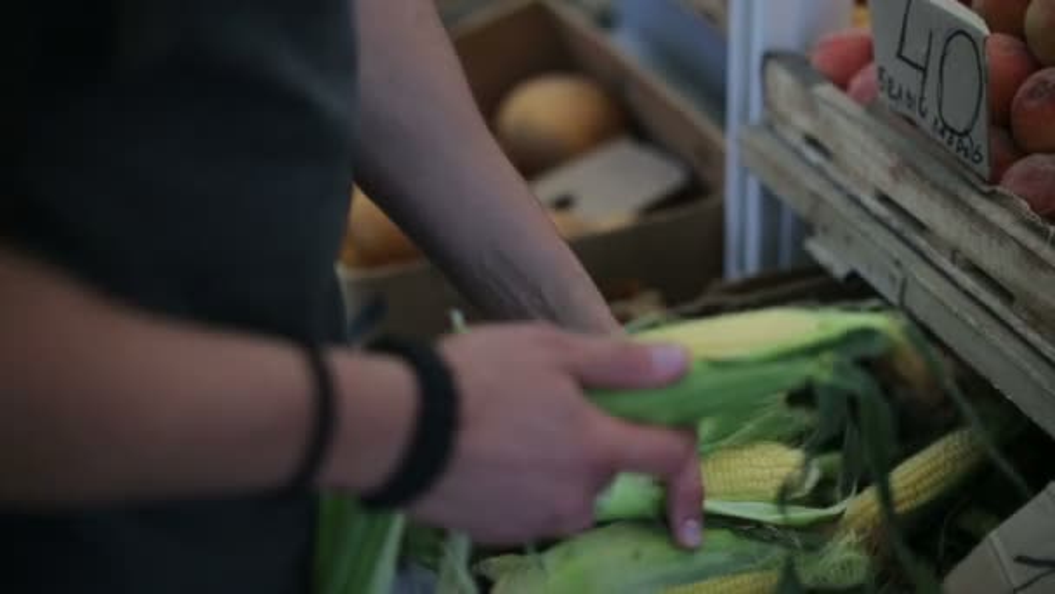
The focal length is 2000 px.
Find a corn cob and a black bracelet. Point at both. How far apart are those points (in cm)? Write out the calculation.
Corn cob: at (804, 339), depth ≈ 110.6 cm
Black bracelet: at (425, 426), depth ≈ 99.0 cm
Gap across the image ≈ 20.7 cm
Depth gap = 110.6 - 99.0 = 11.6 cm
Straight-line distance = sqrt(gap across the image^2 + depth gap^2) = sqrt(20.7^2 + 11.6^2) = 23.7 cm
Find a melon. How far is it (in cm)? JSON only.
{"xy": [556, 120], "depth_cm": 219.4}
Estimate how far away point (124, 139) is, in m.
0.981
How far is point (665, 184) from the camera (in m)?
2.071
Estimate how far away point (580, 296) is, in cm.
124.0
